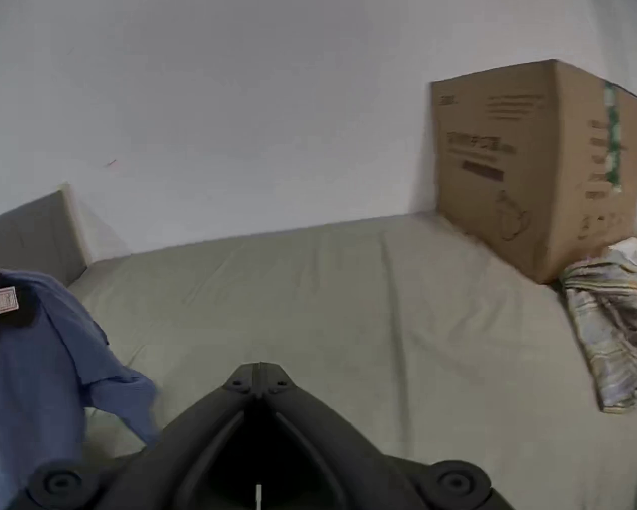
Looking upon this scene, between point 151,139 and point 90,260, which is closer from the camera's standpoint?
point 151,139

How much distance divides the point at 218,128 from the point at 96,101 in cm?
53.3

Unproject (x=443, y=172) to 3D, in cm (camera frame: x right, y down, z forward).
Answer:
(48.4, -30.2, 100.9)

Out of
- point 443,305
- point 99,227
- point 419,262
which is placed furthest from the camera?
point 99,227

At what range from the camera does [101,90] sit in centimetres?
74.6

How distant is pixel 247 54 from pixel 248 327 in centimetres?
87.0

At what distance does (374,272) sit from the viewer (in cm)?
70.6

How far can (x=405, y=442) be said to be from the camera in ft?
1.002

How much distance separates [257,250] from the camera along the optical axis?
2.968 feet

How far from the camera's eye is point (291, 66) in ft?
2.732

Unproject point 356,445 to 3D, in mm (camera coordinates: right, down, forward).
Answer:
(12, 49, 64)

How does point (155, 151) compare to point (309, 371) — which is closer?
point (309, 371)

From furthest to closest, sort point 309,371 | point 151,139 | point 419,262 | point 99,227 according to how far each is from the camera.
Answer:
point 99,227 → point 151,139 → point 419,262 → point 309,371

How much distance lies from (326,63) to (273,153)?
0.375 m

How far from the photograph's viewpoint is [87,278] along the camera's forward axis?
82.4 centimetres

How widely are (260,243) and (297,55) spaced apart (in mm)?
670

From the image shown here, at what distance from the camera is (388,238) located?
89.4cm

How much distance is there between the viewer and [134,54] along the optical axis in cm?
71.8

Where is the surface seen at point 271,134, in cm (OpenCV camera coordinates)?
(-15.0, -42.0, 92.4)

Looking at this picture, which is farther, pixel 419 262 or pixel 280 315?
pixel 419 262

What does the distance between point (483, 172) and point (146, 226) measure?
121.7 cm

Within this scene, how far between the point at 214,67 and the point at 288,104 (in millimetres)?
291

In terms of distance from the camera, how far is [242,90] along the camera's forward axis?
2.781 feet
